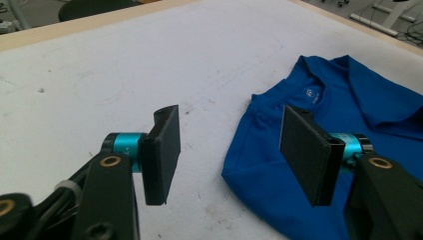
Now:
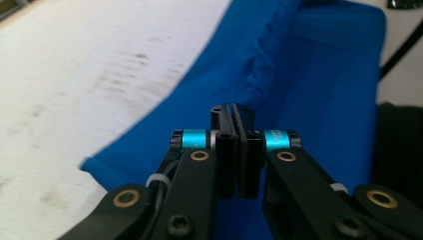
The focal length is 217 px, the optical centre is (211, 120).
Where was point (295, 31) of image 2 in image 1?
out of view
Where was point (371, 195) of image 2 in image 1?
on the gripper
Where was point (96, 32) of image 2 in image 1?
[236, 53]
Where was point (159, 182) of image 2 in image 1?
on the gripper
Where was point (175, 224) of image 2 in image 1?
on the gripper
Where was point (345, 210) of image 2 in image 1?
on the gripper
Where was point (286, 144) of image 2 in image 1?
on the gripper
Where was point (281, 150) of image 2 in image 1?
on the gripper
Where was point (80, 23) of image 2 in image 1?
[219, 38]
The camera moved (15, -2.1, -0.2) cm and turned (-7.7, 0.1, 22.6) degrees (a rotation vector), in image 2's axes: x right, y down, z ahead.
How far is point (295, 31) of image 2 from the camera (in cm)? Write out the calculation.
Match in image 1: out of view, so can't triangulate
Depth ~ 24.5 cm
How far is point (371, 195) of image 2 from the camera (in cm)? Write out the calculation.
Match in image 1: it moves with the camera, so can't triangulate
Depth ~ 5.9 cm
